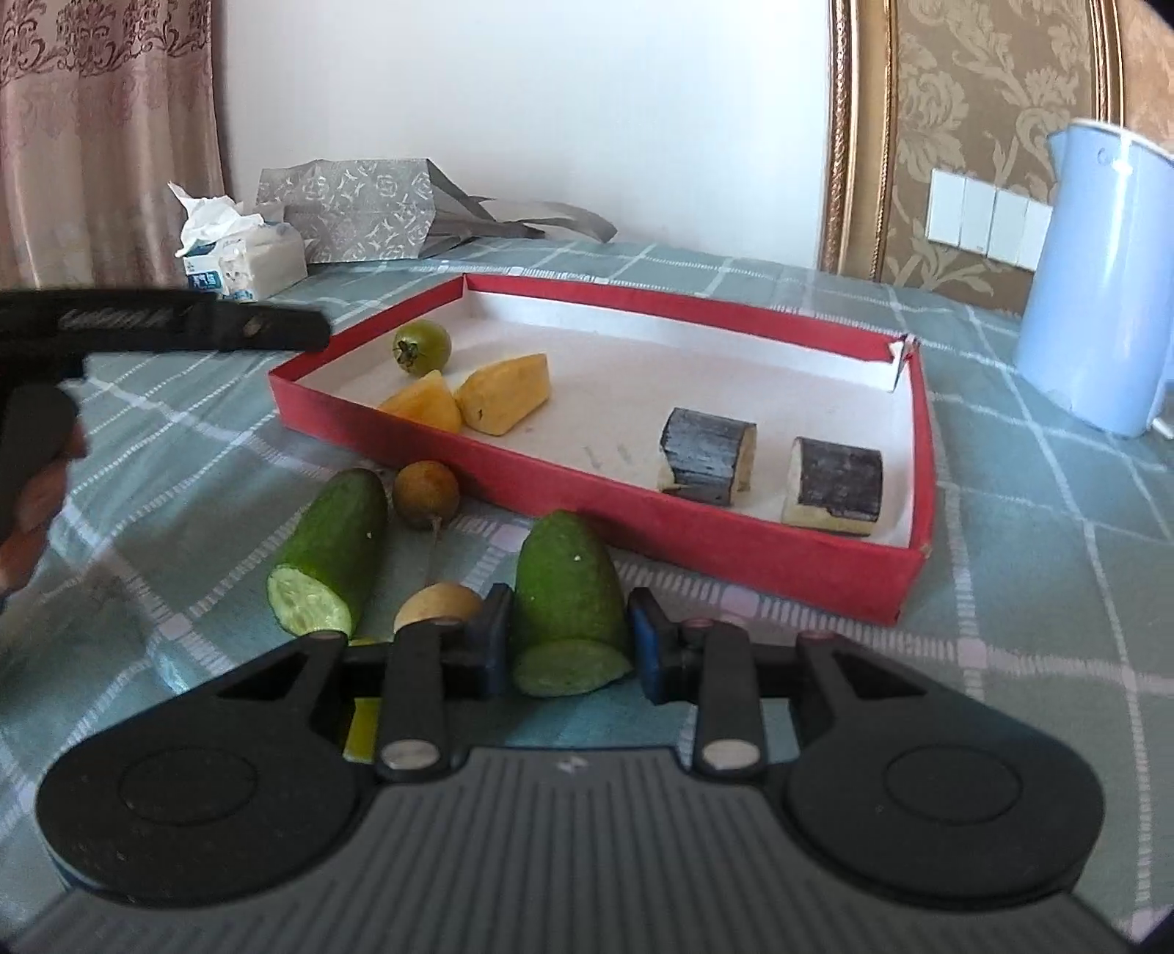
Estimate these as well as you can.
To bring the green tomato located at (x=422, y=346) to the tray located at (x=629, y=356), should the robot move it toward the left or the right side of the image? right
The location of the yellow fruit located at (x=503, y=392): how do I move the tray located at (x=629, y=356) there, using the camera's left/right, up/down and forward/back? left 6.8 cm, then down 3.2 cm, then back 7.6 cm
Is the yellow fruit located at (x=503, y=392) less than 7 cm wide from edge to edge? yes
